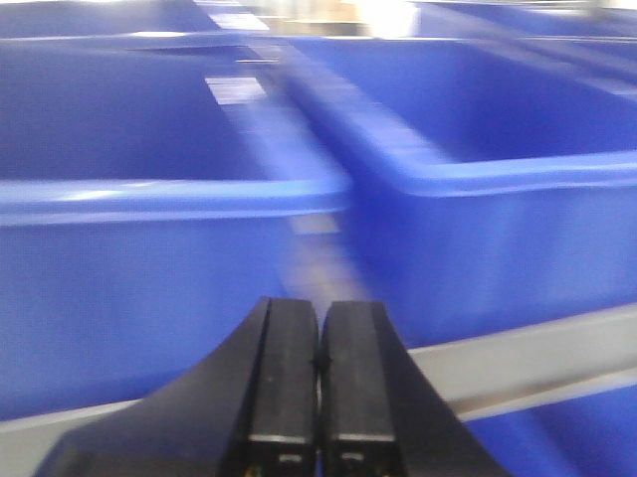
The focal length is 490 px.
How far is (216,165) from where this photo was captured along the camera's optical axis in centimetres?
56.5

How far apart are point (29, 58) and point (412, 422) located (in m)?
0.57

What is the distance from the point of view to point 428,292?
0.38 meters

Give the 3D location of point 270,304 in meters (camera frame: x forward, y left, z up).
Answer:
(0.114, 0.009, -0.021)

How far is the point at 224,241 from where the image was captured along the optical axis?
0.961 ft

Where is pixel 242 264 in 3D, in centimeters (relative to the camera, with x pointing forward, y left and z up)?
(30.7, 4.1, -3.1)

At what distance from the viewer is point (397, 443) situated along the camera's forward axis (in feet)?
0.23

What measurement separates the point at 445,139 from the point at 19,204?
691mm

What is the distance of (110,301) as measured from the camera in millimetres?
299

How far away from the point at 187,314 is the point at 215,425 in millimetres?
261

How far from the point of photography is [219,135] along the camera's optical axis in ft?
1.78

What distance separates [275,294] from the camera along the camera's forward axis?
33.4cm

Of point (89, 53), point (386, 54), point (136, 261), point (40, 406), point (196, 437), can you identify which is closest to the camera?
point (196, 437)

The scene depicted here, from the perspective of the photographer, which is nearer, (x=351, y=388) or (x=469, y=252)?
(x=351, y=388)

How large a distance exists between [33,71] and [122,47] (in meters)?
0.10

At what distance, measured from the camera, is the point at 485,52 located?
0.74 meters

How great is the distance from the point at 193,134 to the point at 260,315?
498 millimetres

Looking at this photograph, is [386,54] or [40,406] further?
[386,54]

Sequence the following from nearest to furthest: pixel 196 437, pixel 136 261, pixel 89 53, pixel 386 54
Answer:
pixel 196 437 → pixel 136 261 → pixel 89 53 → pixel 386 54

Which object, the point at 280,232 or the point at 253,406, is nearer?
the point at 253,406

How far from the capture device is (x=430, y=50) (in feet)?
2.47

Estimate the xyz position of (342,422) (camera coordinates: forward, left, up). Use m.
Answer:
(0.075, -0.005, -0.032)

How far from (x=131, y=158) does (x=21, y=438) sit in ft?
1.08
